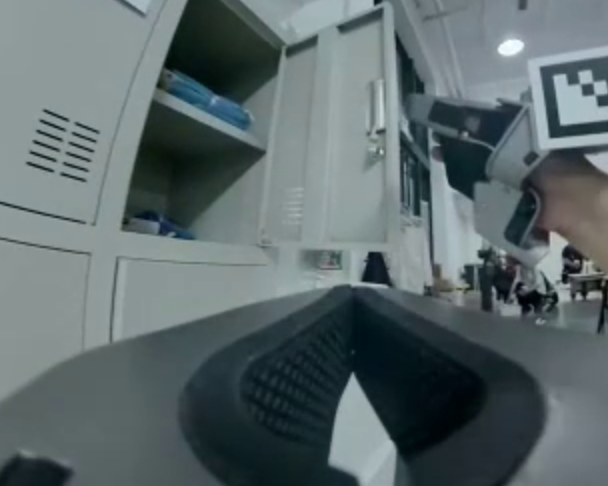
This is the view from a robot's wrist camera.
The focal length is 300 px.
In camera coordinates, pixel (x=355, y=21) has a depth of 0.440 m.
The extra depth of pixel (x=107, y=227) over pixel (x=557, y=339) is 0.263 m.
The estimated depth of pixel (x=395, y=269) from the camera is 2.492 m.
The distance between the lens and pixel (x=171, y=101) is 0.423 m.
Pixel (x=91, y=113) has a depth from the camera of 0.290 m.
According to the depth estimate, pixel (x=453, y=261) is 5.047 m from the camera.
